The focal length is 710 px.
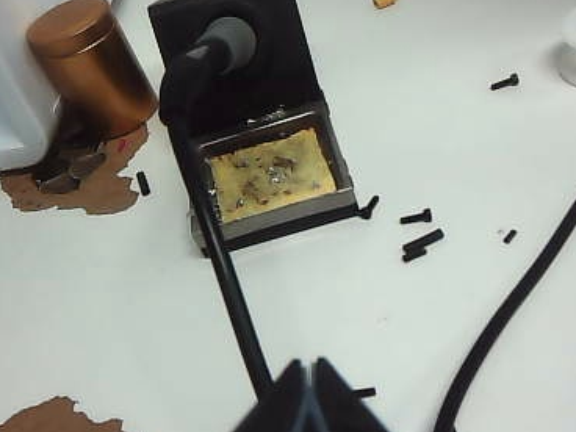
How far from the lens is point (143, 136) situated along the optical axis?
0.394 meters

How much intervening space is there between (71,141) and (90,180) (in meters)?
0.043

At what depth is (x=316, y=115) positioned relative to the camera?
33.9 cm

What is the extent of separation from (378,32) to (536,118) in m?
0.120

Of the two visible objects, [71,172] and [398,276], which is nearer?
[398,276]

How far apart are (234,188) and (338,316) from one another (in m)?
0.081

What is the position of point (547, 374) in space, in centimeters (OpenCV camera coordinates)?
(8.6, 5.3, 23.8)

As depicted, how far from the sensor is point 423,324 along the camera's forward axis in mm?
266

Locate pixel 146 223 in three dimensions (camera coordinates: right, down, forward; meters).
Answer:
(-0.068, 0.003, 0.342)

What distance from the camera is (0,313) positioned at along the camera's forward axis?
325 mm

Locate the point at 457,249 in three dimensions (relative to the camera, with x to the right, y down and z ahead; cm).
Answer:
(6.9, 1.4, 28.7)

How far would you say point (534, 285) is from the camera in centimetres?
26.1

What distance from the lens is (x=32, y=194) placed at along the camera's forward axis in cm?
37.8

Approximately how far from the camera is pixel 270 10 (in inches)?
13.00

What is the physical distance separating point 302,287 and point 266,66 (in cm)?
11.3

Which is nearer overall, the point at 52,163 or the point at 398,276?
the point at 398,276

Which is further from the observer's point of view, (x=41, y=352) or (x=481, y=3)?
(x=481, y=3)

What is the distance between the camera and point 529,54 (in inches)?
14.62

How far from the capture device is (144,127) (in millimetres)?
400

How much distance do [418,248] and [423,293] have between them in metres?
0.021

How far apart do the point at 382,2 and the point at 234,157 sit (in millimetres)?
164
